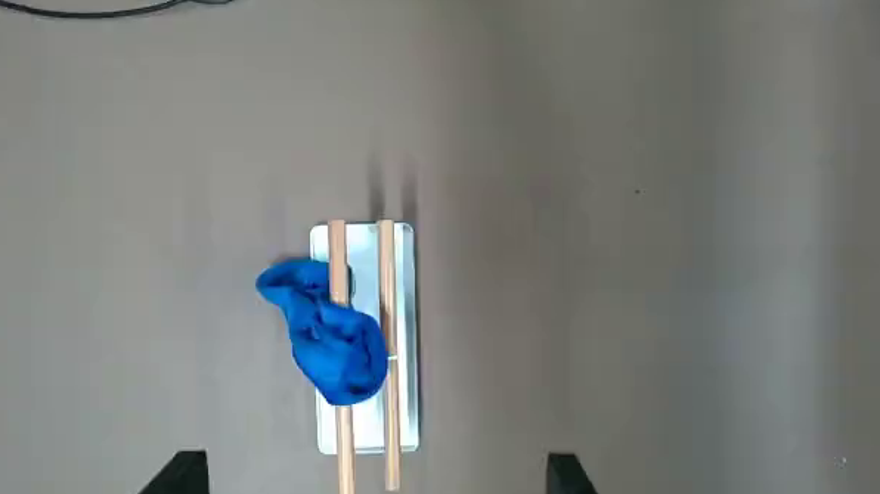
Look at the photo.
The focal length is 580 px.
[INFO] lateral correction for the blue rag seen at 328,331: Left
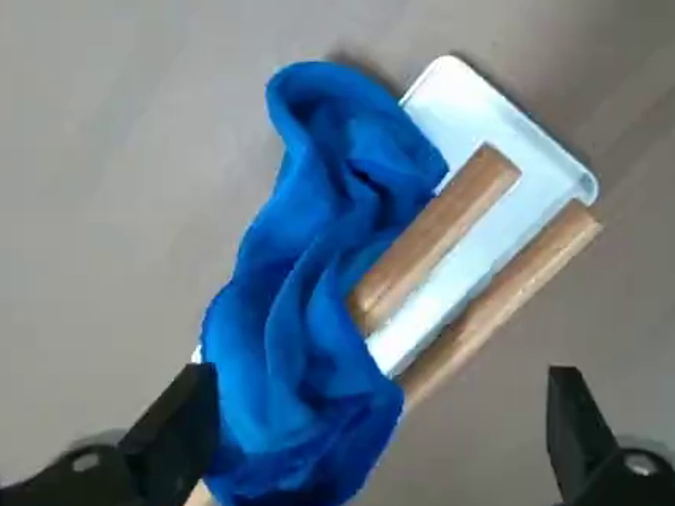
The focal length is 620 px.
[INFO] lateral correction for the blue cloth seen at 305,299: Left
